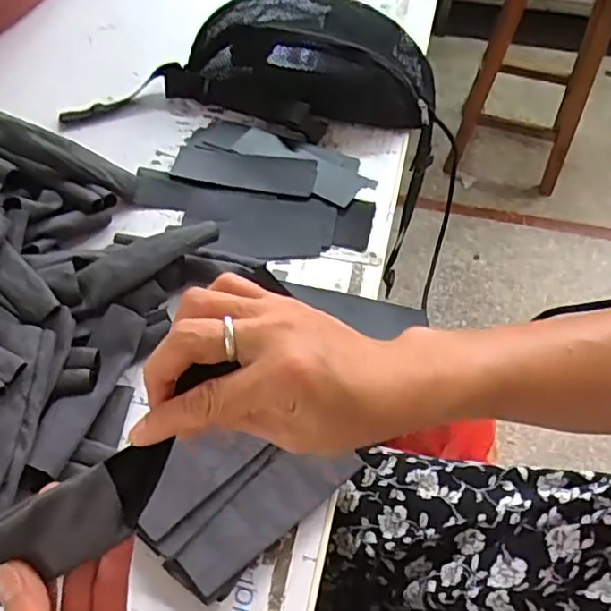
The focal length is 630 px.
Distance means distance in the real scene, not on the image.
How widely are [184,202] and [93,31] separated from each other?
12.41 inches

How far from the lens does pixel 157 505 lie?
443 mm

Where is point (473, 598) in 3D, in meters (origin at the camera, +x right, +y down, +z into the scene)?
(0.117, 0.204, 0.434)

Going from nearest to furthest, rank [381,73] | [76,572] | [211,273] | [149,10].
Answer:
[76,572] < [211,273] < [381,73] < [149,10]

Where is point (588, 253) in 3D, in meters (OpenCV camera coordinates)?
(0.729, -0.132, 1.672)

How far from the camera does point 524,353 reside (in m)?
0.342

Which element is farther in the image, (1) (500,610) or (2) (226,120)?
(2) (226,120)

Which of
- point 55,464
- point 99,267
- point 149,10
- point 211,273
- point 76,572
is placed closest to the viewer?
point 76,572

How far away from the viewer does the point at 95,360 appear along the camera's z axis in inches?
19.76

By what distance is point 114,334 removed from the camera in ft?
1.688

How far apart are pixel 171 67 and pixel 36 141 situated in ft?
0.704

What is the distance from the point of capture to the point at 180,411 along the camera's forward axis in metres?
0.289

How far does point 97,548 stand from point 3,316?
26.5 centimetres

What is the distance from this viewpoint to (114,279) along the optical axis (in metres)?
0.519

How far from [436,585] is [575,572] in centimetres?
13.6

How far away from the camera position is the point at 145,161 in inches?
27.02

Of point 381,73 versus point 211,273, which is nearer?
point 211,273

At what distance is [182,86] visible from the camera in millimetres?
739

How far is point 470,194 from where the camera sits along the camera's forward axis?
69.41 inches

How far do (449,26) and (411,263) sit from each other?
959 mm

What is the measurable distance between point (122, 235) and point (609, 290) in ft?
4.693

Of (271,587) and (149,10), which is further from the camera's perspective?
(149,10)

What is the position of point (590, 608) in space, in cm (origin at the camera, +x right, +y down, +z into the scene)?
(15.4, 16.4, 33.9)
